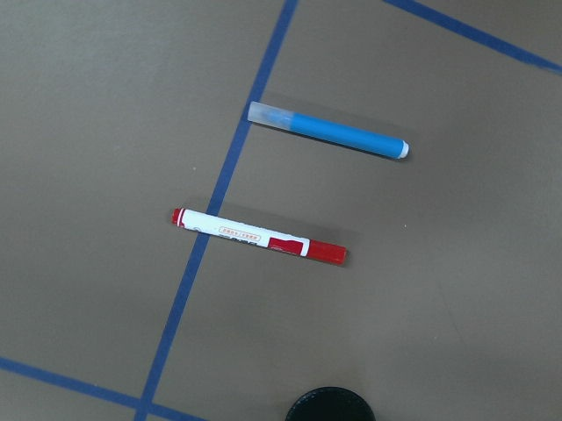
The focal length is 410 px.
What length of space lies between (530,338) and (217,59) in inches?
14.35

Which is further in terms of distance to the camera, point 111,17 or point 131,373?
point 131,373

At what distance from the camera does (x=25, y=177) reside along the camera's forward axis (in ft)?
1.08

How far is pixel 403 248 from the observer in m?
0.35

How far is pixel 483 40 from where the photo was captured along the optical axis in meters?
0.34

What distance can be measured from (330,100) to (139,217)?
0.19 meters

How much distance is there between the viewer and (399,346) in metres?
0.36

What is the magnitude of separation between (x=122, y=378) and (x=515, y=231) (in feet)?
1.19

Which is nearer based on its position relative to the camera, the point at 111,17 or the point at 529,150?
the point at 111,17

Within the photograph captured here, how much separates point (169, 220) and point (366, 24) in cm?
22.9

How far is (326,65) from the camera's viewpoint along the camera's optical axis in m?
0.33

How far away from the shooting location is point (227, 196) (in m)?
0.34

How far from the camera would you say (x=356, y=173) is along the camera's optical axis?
34.1 centimetres

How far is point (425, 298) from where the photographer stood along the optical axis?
354 mm

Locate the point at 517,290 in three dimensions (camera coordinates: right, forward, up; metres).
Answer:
(0.208, 0.356, -0.072)

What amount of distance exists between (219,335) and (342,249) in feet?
0.42

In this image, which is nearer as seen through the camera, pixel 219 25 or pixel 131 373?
pixel 219 25

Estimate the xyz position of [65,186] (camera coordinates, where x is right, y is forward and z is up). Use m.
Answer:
(-0.177, 0.332, 0.019)

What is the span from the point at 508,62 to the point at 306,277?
248 mm

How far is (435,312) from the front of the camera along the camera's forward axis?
35.5 cm

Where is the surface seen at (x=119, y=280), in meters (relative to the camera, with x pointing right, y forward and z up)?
(-0.135, 0.340, -0.060)
